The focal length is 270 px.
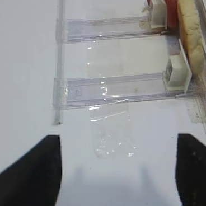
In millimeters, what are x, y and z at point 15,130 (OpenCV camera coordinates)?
(-95, 30, 307)

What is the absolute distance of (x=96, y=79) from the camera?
13.20 inches

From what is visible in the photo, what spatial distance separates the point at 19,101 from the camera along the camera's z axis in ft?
1.07

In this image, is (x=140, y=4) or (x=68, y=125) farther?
(x=140, y=4)

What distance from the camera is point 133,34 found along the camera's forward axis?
1.212 feet

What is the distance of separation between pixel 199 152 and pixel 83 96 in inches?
9.30

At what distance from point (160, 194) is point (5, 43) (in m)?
0.27

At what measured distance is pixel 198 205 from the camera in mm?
94

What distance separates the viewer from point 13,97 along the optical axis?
329mm

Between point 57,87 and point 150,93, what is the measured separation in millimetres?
112

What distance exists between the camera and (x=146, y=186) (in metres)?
0.27

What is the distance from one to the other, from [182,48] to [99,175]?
15.4 centimetres

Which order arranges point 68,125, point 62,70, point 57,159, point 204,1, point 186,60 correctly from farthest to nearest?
point 204,1
point 62,70
point 68,125
point 186,60
point 57,159

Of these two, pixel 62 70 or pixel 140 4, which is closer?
pixel 62 70

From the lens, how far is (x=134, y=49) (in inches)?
14.00

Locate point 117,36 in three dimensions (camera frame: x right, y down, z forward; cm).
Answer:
(1.9, -9.0, 36.9)

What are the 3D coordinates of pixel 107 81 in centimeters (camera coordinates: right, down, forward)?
(0.5, -2.6, 33.3)

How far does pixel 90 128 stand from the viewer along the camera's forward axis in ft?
0.99

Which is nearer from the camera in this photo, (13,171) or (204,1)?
(13,171)

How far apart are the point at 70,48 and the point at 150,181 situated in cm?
19.7

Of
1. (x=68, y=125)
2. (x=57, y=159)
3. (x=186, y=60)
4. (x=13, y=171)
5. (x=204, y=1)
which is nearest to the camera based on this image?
(x=13, y=171)

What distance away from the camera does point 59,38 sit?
37.3 centimetres

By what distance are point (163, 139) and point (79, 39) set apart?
0.578 ft
